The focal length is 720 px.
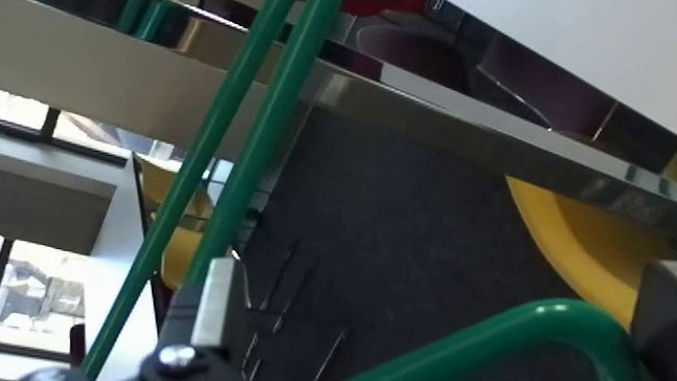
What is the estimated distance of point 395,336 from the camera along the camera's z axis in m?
2.482

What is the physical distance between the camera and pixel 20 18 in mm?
3014

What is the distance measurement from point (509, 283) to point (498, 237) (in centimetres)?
15.8

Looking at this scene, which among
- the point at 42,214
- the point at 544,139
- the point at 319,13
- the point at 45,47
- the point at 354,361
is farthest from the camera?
the point at 42,214

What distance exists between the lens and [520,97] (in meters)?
1.620

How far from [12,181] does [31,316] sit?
38.58 inches

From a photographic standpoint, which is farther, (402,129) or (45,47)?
(45,47)

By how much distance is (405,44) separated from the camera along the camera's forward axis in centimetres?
154.2

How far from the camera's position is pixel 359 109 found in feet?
1.151

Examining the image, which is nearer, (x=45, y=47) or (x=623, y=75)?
(x=623, y=75)

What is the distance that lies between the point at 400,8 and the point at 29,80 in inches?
73.09

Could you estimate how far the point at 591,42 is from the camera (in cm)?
102.1

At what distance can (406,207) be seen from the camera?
8.690ft

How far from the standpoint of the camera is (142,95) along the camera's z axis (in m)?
3.380

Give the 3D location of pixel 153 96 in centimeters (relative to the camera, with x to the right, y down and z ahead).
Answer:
(-89.4, -45.1, 340.3)

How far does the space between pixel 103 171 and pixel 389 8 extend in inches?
82.45

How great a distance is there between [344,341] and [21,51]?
6.173 ft

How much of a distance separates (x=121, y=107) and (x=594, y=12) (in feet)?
8.925

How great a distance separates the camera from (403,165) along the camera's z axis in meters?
2.753

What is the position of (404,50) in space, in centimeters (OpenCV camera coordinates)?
(13.7, -29.4, 152.0)

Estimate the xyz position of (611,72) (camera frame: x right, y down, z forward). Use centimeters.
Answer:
(36.0, -15.6, 97.5)

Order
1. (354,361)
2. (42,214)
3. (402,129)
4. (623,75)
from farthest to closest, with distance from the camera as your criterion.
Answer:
(42,214) → (354,361) → (623,75) → (402,129)

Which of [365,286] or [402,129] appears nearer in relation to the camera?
[402,129]
